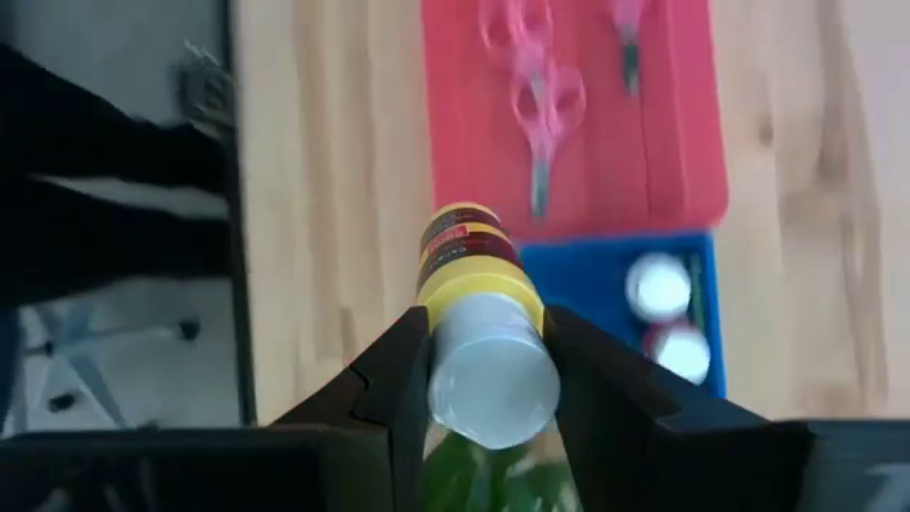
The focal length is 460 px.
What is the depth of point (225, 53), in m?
0.455
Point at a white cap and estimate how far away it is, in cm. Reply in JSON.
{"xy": [494, 379], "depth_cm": 9.3}
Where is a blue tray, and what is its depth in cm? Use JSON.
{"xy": [576, 269], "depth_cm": 32.2}
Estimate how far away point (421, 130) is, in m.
0.399
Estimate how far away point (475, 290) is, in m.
0.113
